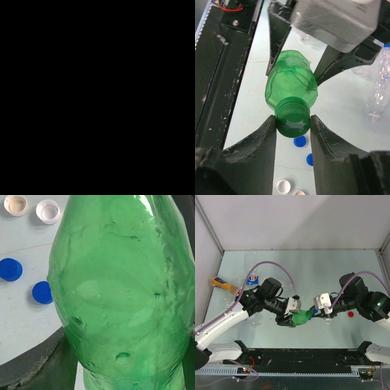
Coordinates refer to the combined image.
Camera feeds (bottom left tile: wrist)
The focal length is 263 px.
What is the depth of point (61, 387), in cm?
10.1
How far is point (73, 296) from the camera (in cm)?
9.0
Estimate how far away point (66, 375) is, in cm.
10.8
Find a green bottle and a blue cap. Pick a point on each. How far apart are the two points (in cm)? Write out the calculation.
Green bottle: pixel (120, 288), depth ≈ 8.5 cm
Blue cap: pixel (9, 268), depth ≈ 34.5 cm
Gap across the image ≈ 16.6 cm
Depth gap = 34.5 - 8.5 = 26.0 cm
Straight-line distance = √(gap across the image² + depth gap²) = √(16.6² + 26.0²) = 30.8 cm
